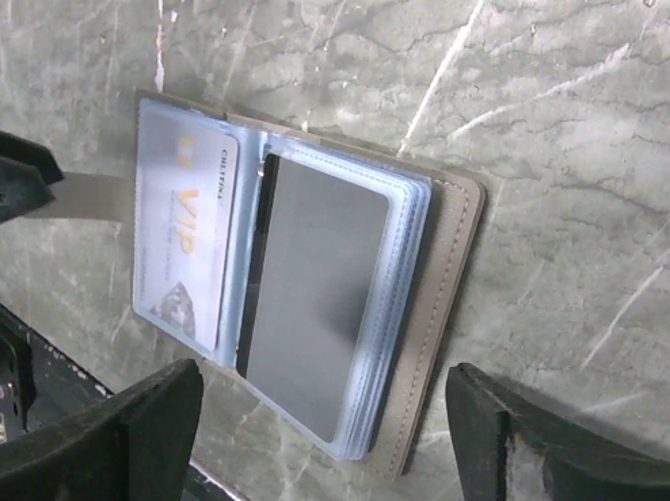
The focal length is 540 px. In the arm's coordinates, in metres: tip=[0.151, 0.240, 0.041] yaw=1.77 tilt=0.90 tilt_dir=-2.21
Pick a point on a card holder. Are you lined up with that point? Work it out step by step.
Card holder: pixel (440, 276)
Spot straight below the gripper: (369, 352)
Offset right in the image ≈ 0.016 m
Offset up in the image ≈ 0.023 m
Image right, in the arm's axes = (cos(yaw), sin(yaw)) = (cos(1.77), sin(1.77)) = (-0.198, 0.980)
Image up, in the arm's axes = (-sin(yaw), cos(yaw)) = (-0.980, -0.198)
Move = offset right * image right + offset up * image up = 0.016 * (-0.198, 0.980) + 0.023 * (-0.980, -0.198) = (-0.026, 0.011) m
Target = tip + move = (0.151, 0.240) + (-0.026, 0.011) = (0.125, 0.251) m
Distance to move = sqrt((-0.026)^2 + 0.011^2) = 0.028 m
Lined up (within 0.02 m)? 0.028 >= 0.02, so no
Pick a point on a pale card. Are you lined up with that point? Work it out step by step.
Pale card: pixel (187, 237)
Spot straight below the gripper: (369, 352)
Offset right in the image ≈ -0.089 m
Offset up in the image ≈ 0.027 m
Image right, in the arm's axes = (cos(yaw), sin(yaw)) = (cos(1.77), sin(1.77)) = (-0.198, 0.980)
Image up, in the arm's axes = (-sin(yaw), cos(yaw)) = (-0.980, -0.198)
Move = offset right * image right + offset up * image up = -0.089 * (-0.198, 0.980) + 0.027 * (-0.980, -0.198) = (-0.009, -0.093) m
Target = tip + move = (0.151, 0.240) + (-0.009, -0.093) = (0.142, 0.147) m
Distance to move = sqrt((-0.009)^2 + (-0.093)^2) = 0.093 m
Lined up (within 0.02 m)? 0.093 >= 0.02, so no
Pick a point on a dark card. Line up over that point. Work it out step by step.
Dark card: pixel (313, 305)
Spot straight below the gripper: (369, 352)
Offset right in the image ≈ -0.023 m
Offset up in the image ≈ 0.011 m
Image right, in the arm's axes = (cos(yaw), sin(yaw)) = (cos(1.77), sin(1.77)) = (-0.198, 0.980)
Image up, in the arm's axes = (-sin(yaw), cos(yaw)) = (-0.980, -0.198)
Move = offset right * image right + offset up * image up = -0.023 * (-0.198, 0.980) + 0.011 * (-0.980, -0.198) = (-0.006, -0.025) m
Target = tip + move = (0.151, 0.240) + (-0.006, -0.025) = (0.145, 0.215) m
Distance to move = sqrt((-0.006)^2 + (-0.025)^2) = 0.026 m
Lined up before the move (within 0.02 m)? 0.026 >= 0.02, so no
